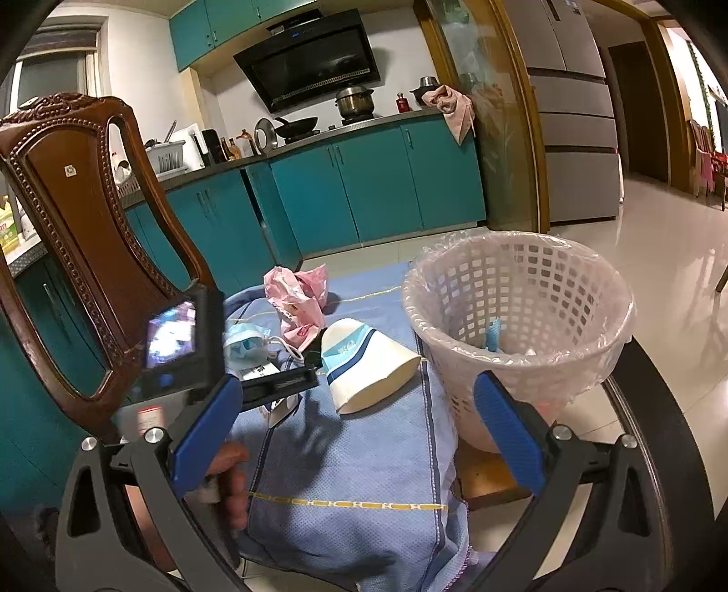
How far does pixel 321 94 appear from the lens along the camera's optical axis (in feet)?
5.559

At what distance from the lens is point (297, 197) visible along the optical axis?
170.7cm

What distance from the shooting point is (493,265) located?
41.1 centimetres

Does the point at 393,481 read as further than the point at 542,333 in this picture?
No

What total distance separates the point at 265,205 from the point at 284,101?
1.010 meters

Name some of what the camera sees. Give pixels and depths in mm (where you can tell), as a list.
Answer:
- carved wooden chair (77, 218)
- lined white basket (519, 318): 431 mm
- paper cup (368, 364): 260 mm

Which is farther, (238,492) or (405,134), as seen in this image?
(405,134)

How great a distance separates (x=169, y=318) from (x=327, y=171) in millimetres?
1623

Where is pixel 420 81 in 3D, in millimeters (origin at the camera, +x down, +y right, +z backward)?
(-1531, 428, -1542)

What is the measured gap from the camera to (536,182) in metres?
0.856

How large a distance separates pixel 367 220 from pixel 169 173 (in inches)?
47.53

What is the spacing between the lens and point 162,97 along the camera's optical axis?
1206mm

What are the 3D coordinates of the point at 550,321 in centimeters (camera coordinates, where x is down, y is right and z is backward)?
(4.3, 30.9, -37.9)

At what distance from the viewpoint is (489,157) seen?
129.3 centimetres

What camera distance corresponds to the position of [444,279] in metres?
0.393

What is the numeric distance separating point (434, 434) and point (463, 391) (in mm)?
87

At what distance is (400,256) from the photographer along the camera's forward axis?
5.246 feet

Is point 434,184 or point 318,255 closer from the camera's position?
point 434,184
